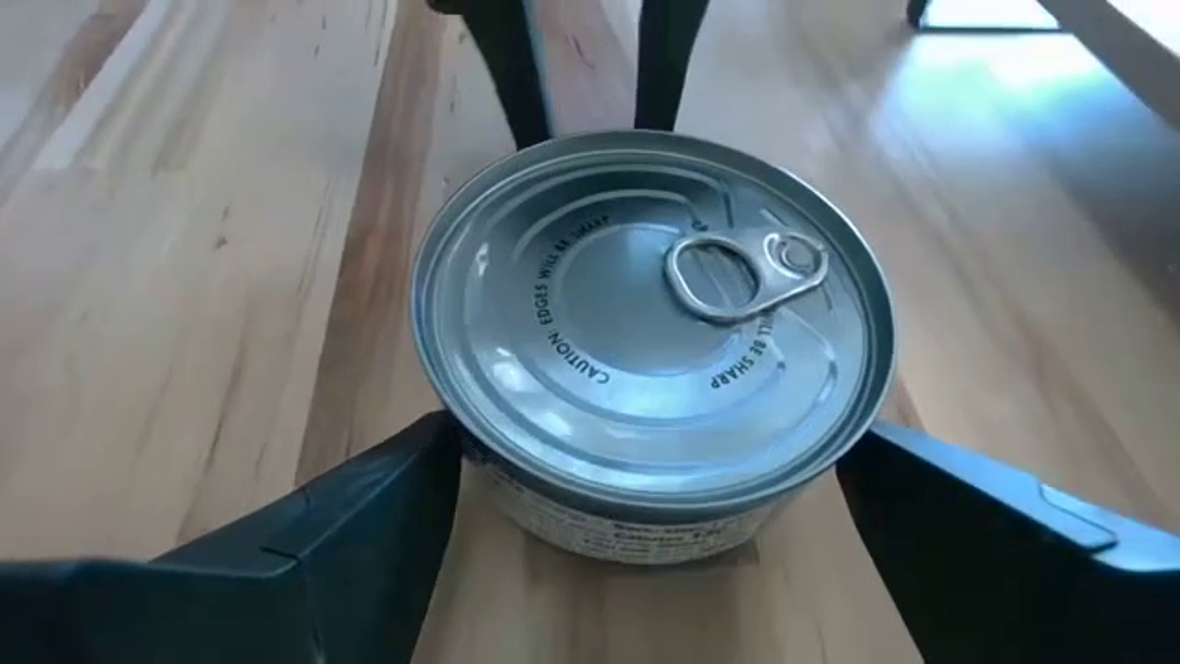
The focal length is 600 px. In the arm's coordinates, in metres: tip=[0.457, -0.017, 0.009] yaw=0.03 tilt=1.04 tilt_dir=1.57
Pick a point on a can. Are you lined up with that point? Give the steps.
Can: pixel (657, 332)
Going straight down, the gripper lands at: (660, 436)
Offset right in the image ≈ -0.003 m
Offset up in the image ≈ 0.007 m
Image right, in the arm's axes = (cos(yaw), sin(yaw)) = (cos(0.03), sin(0.03)) = (1.000, 0.030)
Image up, in the arm's axes = (-sin(yaw), cos(yaw)) = (-0.030, 1.000)
Move = offset right · image right + offset up · image up = -0.003 · (1.000, 0.030) + 0.007 · (-0.030, 1.000) = (-0.003, 0.007) m
Goal = tip + move = (0.457, -0.017) + (-0.003, 0.007) = (0.454, -0.010) m
Length of the move = √((-0.003)² + 0.007²) = 0.008 m
Lined up (within 0.02 m)? 0.008 < 0.02, so yes
